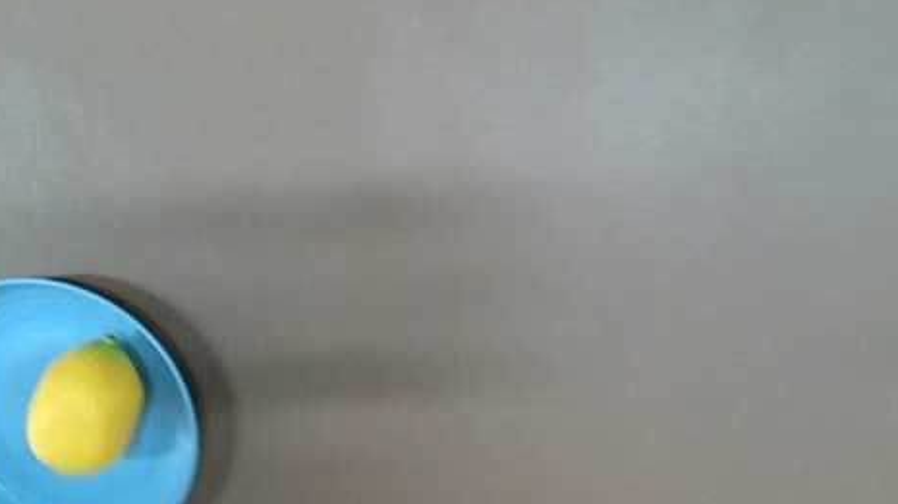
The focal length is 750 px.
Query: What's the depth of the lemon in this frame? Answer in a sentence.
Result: From the look of it, the lemon is 44.5 centimetres from the camera.
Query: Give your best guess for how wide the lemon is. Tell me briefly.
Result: Measured across, the lemon comes to 7.8 centimetres.
